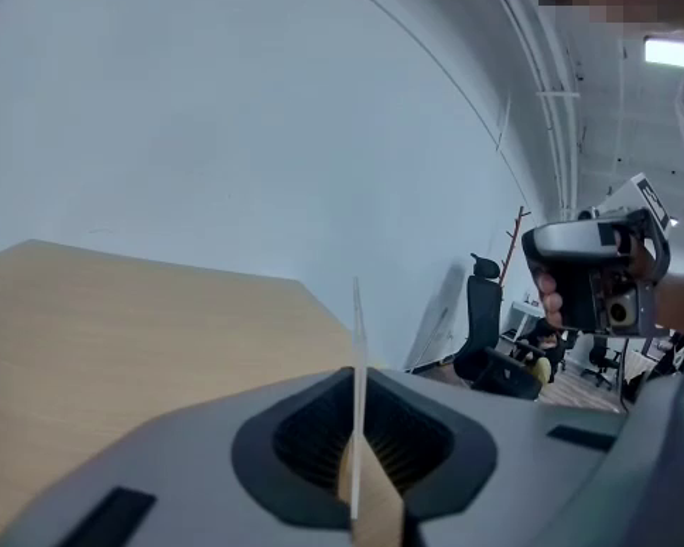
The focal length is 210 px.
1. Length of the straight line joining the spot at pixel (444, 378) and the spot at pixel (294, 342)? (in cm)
192.0
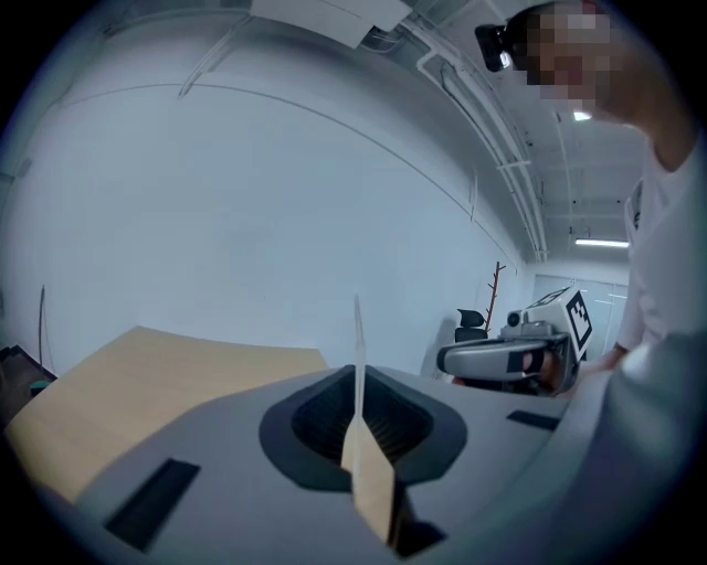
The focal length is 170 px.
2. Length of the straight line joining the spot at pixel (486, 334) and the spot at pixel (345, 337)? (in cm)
139.0
